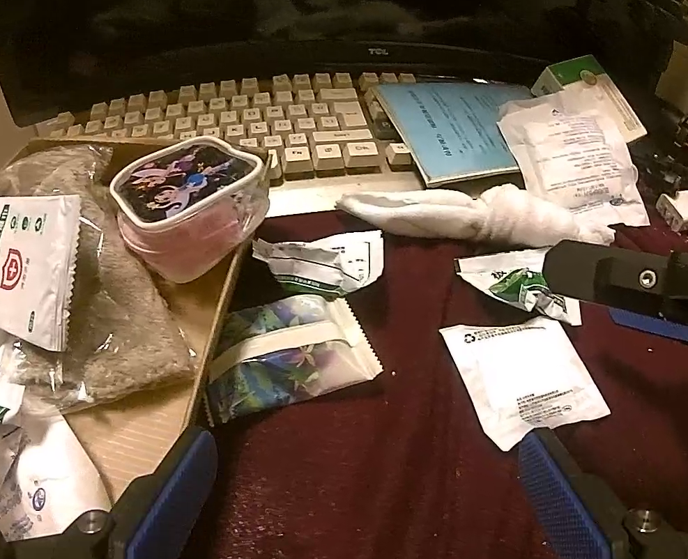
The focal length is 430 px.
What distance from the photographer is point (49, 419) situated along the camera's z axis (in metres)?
0.149

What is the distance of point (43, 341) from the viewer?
0.504 feet

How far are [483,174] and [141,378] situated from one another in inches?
10.99

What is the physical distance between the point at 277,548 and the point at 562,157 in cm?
34.5

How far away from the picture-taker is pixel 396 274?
26.5 centimetres

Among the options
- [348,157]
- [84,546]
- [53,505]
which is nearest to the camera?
[84,546]

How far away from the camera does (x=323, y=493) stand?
17.1 centimetres

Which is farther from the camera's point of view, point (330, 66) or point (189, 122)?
point (330, 66)

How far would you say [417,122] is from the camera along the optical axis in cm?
33.0

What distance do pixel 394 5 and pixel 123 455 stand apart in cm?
39.2

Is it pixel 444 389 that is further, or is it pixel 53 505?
pixel 444 389

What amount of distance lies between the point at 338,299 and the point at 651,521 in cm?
19.1

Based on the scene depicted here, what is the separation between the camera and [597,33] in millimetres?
335

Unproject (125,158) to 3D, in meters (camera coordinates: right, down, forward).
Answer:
(-0.148, -0.084, 0.256)

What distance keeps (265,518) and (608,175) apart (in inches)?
14.04

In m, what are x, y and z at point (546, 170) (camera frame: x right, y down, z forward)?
(0.166, -0.093, 0.320)

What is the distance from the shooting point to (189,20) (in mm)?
301

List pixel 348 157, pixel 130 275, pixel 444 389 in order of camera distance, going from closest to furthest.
1. pixel 130 275
2. pixel 444 389
3. pixel 348 157

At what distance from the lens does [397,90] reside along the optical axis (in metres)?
0.349

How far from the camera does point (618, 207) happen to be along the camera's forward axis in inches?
12.27

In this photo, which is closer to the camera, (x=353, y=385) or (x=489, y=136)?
(x=353, y=385)

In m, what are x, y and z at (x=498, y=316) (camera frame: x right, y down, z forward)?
(0.091, 0.021, 0.242)

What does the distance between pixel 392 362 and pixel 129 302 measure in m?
0.136
